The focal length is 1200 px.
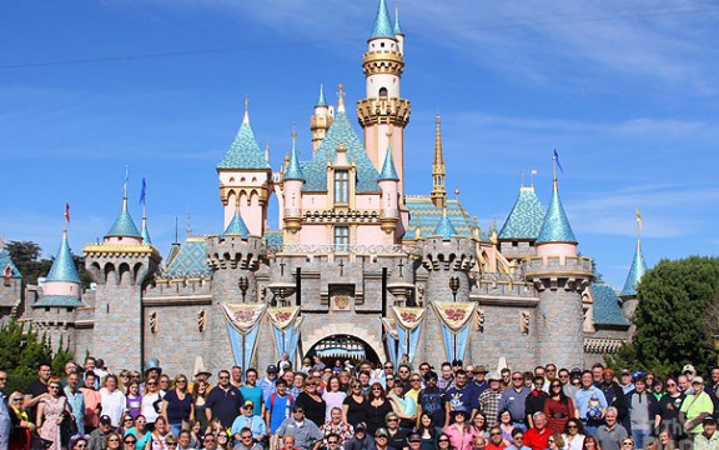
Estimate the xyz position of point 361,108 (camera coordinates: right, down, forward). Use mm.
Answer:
(76, -4741, 48612)

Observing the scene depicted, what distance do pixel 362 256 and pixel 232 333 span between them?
5.19m

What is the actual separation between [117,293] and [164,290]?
1.70 m

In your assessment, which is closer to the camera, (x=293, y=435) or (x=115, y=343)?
(x=293, y=435)

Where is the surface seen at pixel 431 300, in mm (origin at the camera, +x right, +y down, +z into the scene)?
(2413, 2539, 40220)

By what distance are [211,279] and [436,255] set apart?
7994 mm

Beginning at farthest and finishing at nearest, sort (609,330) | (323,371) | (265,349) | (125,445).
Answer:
(609,330)
(265,349)
(323,371)
(125,445)

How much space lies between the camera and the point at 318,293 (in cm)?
4021

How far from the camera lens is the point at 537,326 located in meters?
42.7

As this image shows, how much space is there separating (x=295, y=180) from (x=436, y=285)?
21.9 ft

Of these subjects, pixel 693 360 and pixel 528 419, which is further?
pixel 693 360

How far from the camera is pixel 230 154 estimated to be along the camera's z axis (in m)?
48.2

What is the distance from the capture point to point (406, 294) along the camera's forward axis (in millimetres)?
39717

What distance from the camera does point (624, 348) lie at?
160ft

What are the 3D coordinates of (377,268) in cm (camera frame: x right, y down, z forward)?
(61, 145, 4019)

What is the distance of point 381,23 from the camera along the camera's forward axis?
49254 millimetres

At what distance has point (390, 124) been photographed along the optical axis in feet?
159

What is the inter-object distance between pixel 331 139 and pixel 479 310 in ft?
28.1

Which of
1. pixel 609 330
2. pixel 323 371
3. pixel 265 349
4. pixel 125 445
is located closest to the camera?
pixel 125 445

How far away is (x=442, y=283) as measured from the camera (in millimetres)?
40349

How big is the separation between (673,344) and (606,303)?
31.9ft

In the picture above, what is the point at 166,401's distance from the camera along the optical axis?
16636mm

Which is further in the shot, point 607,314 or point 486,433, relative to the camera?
point 607,314
